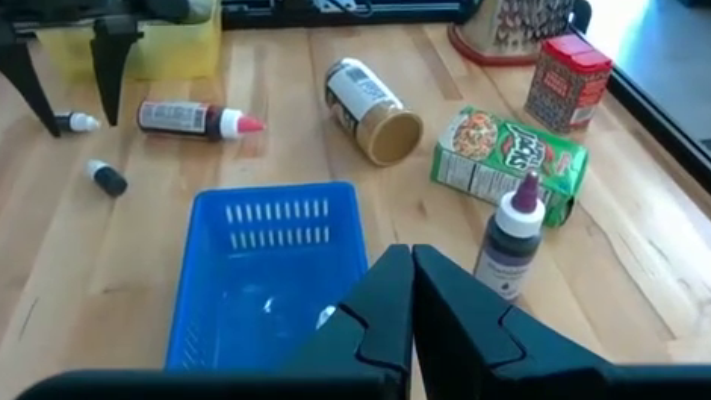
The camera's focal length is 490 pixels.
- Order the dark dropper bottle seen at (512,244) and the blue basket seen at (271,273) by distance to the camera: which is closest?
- the dark dropper bottle
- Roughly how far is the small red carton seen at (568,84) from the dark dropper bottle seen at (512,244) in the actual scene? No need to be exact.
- roughly 26 centimeters
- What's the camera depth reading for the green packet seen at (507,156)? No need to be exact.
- roughly 42 centimeters
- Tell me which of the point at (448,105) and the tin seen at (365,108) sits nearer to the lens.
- the tin seen at (365,108)
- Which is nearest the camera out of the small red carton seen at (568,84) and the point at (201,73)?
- the small red carton seen at (568,84)
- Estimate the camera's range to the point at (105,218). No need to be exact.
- roughly 41 centimeters
